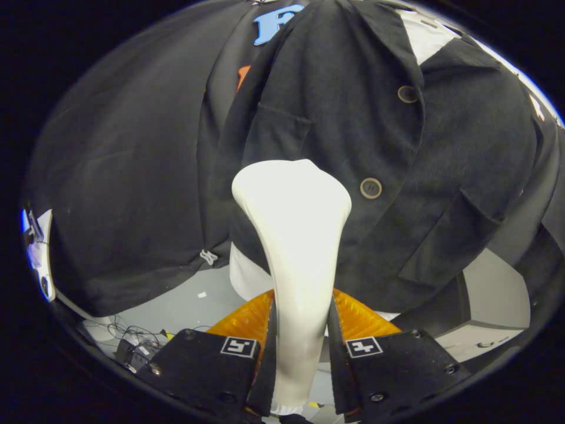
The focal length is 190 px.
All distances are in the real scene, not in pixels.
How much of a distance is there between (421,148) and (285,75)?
0.550 ft

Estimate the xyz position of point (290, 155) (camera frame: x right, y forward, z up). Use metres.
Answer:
(0.007, 0.193, 0.068)

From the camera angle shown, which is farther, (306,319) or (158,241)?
(158,241)

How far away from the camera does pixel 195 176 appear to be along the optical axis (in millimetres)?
902

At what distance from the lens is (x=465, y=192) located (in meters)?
0.120

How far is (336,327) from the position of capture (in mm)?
82

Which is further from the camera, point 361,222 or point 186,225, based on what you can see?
point 186,225

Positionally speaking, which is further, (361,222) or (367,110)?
(361,222)

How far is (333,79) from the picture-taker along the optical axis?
0.140 metres

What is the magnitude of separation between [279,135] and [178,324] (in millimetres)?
1292

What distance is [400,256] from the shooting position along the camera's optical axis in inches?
6.99

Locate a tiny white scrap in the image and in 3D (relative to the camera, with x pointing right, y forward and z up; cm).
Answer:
[209,258], at (-54.0, 126.7, -37.6)

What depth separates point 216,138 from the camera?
822 mm

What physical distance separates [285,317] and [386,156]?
0.173m

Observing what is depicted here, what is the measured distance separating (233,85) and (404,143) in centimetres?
83.5

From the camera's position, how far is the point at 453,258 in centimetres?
14.9

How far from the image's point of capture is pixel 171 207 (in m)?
0.908

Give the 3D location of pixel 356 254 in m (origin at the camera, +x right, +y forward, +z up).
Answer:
(0.083, 0.196, -0.055)
